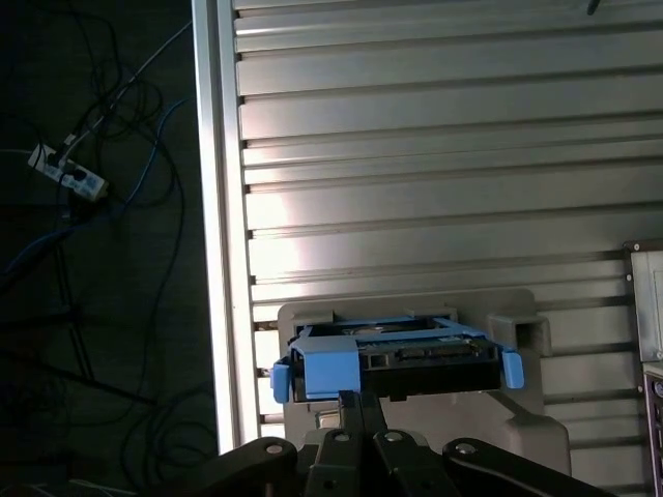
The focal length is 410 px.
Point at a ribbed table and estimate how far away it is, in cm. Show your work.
Location: (413, 155)
Endpoints: (206, 247), (621, 247)
Span in the image = 621 − 206 = 415 px
True span ≈ 36.0 cm
Depth = focal length × true span ÷ span in the image = 410 × 36.0 ÷ 415 = 35.6 cm
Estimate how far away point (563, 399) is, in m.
0.35
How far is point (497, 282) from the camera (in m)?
0.35
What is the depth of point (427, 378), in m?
0.20
